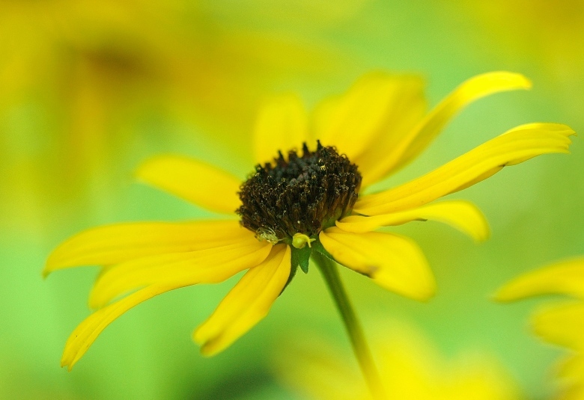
Question: So is the yellow flower located at x=303, y=206 further from the camera than 22 centimetres, would you say?
Answer: no

Question: How far is the flower disc florets located at x=298, y=194 from where the picture was taken? [centimeters] Just the number.
Answer: 13.3

Question: What's the camera's distance to the yellow petal located at x=471, y=167? [centimeters] Just the number.
Answer: 11.7

Question: i need the depth for point x=32, y=31
[centimeters] Just the number.
Answer: 17.5

Question: dist the yellow petal located at x=471, y=167 to the yellow flower located at x=303, y=206? [centimeters] Just the number.
Answer: 2.4

Question: How far off is point x=396, y=269 from whoever took this picture? [centimeters] Just the number.
Answer: 10.8

